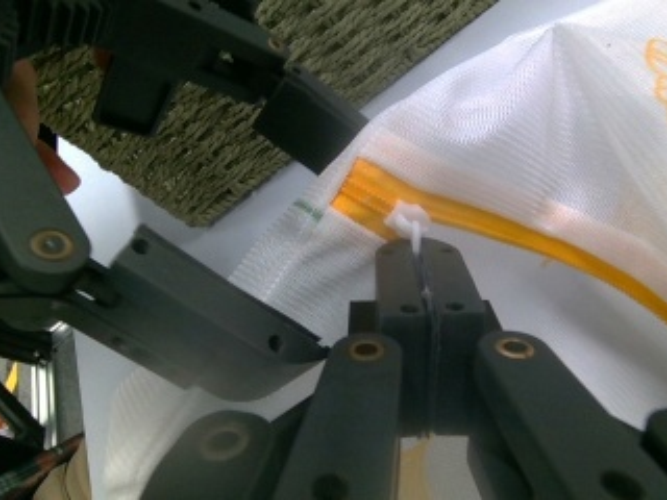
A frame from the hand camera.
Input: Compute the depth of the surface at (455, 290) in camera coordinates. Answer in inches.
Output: I'd say 3.2 inches.
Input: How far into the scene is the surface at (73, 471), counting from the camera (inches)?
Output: The surface at (73, 471) sits about 12.6 inches away.
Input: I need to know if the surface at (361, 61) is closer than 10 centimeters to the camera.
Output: No
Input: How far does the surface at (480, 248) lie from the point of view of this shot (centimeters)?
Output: 12.9 centimeters.
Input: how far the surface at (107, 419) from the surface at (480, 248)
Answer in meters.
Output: Approximately 0.187 meters.
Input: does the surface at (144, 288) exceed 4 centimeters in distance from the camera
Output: Yes
